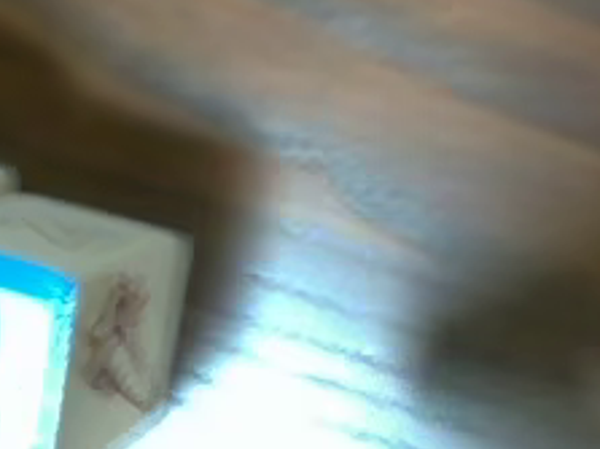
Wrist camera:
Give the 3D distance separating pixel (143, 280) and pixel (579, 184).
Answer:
56 mm
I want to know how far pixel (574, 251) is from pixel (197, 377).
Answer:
55 mm
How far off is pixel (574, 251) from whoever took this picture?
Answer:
108 mm
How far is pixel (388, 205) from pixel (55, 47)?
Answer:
54 mm
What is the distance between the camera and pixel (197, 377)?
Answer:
127 mm
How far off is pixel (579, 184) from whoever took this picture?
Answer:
107 mm
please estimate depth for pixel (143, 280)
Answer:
113 mm
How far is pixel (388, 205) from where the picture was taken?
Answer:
114 mm
